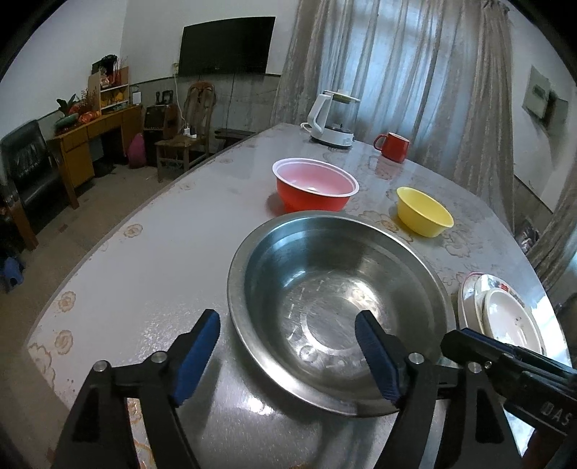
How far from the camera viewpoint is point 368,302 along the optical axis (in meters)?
0.199

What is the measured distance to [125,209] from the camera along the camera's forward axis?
1.457 m

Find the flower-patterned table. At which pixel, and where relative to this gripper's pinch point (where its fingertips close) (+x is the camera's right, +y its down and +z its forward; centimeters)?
[151,274], offset (-12.9, -1.3, 5.2)

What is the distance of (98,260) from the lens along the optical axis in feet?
0.581

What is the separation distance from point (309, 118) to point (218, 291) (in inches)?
21.25

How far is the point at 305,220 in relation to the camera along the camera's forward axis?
0.631ft

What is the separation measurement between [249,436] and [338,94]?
0.702m

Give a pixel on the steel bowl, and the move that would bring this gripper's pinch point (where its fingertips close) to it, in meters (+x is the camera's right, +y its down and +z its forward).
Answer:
(335, 306), offset (0.043, 0.015, 0.061)

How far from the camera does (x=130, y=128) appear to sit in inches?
71.27

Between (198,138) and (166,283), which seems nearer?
(166,283)

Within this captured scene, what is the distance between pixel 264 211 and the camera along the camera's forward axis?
0.283 metres

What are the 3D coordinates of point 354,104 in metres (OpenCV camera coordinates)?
(0.199, -0.432, 0.523)

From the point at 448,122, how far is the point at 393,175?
4.806ft

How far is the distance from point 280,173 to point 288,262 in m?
0.146

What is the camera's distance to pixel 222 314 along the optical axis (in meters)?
0.169

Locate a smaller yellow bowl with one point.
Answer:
(424, 213)

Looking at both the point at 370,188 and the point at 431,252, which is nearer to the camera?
the point at 431,252

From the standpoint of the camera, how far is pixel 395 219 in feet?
1.099

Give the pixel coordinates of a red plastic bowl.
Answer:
(315, 189)

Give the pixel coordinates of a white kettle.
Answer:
(333,118)

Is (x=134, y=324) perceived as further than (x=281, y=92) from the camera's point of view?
No

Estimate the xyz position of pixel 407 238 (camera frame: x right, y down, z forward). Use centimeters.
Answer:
(18.3, -2.1, 30.1)
